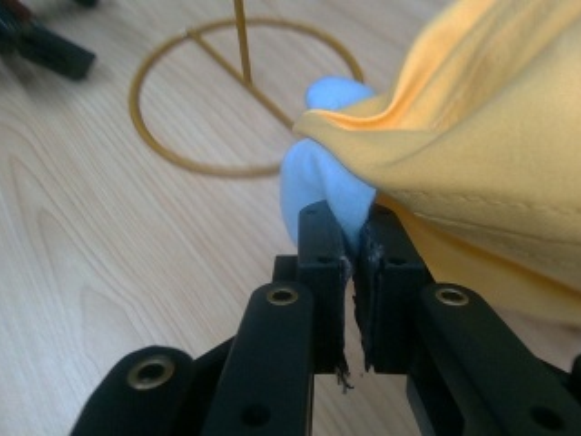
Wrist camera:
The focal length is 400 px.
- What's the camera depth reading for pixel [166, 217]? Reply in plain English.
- The distance from the camera to pixel [166, 217] is 22.2 cm.
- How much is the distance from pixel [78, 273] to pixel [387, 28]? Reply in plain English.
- The actual distance between pixel [78, 273] and pixel [387, 28] is close to 28.2 cm.
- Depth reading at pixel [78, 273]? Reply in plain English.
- The depth of pixel [78, 273] is 20.5 cm.
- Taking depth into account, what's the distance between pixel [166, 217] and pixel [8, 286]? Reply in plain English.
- The Euclidean distance from pixel [166, 217] to pixel [8, 286] measures 8.3 cm.
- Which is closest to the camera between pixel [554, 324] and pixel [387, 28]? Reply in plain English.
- Between pixel [554, 324] and pixel [387, 28], the one closer to the camera is pixel [554, 324].
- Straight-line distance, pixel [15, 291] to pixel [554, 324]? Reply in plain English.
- The real-world distance between pixel [15, 291] and pixel [554, 324] is approximately 26.8 cm.
